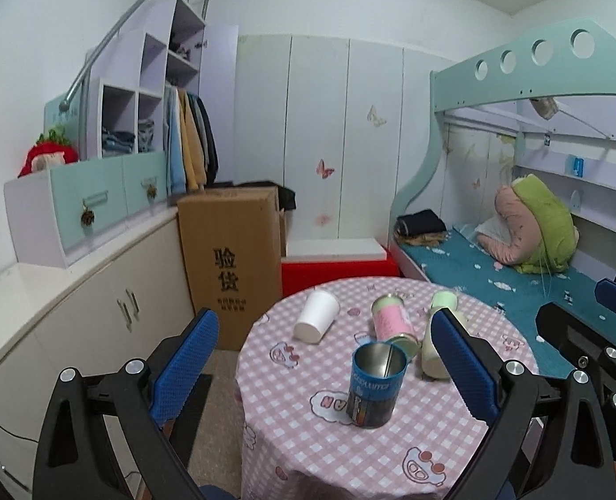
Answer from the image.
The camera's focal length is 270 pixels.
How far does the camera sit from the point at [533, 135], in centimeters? 148.3cm.
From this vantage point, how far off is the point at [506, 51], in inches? 28.7in.
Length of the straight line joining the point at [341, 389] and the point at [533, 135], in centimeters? 237.7cm.
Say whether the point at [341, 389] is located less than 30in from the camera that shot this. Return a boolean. True
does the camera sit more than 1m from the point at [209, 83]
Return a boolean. True
